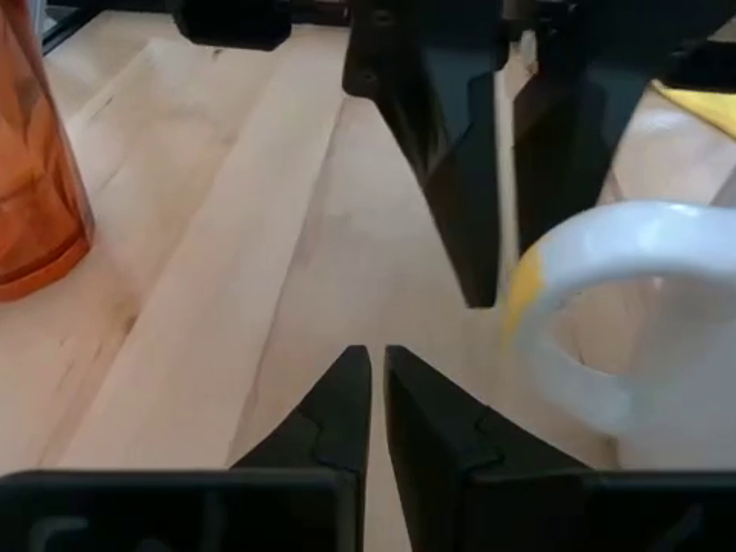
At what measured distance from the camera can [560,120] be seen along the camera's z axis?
0.377ft

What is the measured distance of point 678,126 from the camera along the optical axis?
0.899 ft

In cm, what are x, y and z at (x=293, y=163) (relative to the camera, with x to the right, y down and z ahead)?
(-3.5, -5.3, 23.3)

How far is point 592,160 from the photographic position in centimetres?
11.3

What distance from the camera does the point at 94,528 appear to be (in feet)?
0.11

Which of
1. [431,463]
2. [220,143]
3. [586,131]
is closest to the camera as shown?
[431,463]

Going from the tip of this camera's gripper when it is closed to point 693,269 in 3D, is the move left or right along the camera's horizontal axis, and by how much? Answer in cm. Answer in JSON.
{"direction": "right", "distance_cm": 4.4}

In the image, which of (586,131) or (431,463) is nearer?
(431,463)

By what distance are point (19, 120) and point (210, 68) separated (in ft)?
0.56

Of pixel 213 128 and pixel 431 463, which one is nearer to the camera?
pixel 431 463

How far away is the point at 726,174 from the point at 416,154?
0.20 meters

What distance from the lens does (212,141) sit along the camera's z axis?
0.792 ft

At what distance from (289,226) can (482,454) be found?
15.3 cm

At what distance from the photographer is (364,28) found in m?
0.12

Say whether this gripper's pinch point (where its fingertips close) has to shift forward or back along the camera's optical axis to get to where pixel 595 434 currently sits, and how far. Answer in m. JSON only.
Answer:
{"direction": "forward", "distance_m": 0.038}

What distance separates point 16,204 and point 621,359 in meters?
0.20

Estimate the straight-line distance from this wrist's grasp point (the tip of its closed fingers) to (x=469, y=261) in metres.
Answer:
0.03

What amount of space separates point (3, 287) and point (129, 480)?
0.17m

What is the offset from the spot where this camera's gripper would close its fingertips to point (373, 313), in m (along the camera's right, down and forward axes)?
(-0.002, -0.006, 0.064)

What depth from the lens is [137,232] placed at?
0.638 ft

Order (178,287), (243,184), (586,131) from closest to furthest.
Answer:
(586,131)
(178,287)
(243,184)

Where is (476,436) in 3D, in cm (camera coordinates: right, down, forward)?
(1.4, 2.2, 6.8)

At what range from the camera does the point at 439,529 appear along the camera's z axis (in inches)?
2.89

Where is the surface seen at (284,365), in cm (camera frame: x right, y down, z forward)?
(-2.7, 2.8, 15.7)

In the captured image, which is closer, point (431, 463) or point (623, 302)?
point (431, 463)

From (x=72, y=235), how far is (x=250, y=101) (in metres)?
0.13

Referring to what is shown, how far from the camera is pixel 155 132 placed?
0.24 m
